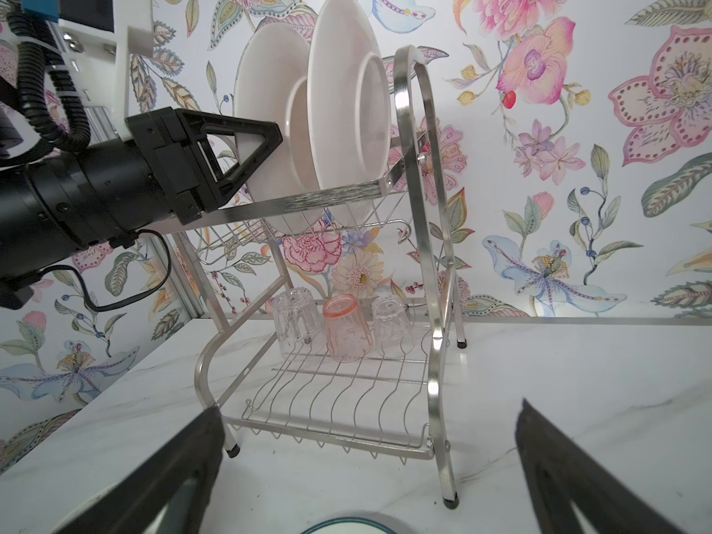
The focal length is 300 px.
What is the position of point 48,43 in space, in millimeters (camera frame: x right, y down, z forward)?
(-178, -121, 173)

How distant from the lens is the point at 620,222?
44.9 cm

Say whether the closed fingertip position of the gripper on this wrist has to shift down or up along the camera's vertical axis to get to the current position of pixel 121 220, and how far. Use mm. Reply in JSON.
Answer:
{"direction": "up", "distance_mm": 75}

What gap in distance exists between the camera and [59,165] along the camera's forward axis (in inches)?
7.27

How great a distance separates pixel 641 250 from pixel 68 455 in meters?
0.998

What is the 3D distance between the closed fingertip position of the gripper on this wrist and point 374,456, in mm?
344

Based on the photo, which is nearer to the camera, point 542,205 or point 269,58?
point 269,58

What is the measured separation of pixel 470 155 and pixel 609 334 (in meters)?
0.340

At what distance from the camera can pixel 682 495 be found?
0.918ft

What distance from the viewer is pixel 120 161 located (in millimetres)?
194

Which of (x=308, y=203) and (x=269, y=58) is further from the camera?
(x=269, y=58)

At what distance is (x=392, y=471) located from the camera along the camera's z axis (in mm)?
371

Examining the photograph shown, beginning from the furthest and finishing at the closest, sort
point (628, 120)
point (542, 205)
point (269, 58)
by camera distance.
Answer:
point (542, 205) → point (628, 120) → point (269, 58)

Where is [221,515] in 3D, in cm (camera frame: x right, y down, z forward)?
(-16.3, 28.3, 38.4)

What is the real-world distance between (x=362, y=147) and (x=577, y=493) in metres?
0.246

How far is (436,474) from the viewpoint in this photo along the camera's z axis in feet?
1.162

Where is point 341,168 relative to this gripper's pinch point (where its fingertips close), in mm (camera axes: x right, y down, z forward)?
(-14, -122, 144)

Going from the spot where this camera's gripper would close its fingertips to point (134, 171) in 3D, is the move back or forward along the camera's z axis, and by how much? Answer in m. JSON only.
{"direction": "forward", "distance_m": 0.100}

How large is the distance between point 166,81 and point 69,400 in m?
0.670

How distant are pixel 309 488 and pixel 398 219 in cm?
42.6

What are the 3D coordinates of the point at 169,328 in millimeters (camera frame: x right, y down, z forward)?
(-523, 160, 869)

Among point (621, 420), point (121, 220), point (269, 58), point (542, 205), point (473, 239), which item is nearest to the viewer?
point (121, 220)

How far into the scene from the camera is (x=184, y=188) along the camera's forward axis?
0.201 metres

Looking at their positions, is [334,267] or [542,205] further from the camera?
[334,267]

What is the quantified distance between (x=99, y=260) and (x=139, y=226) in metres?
0.677

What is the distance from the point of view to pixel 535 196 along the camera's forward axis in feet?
1.574

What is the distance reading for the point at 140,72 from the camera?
2.095 ft
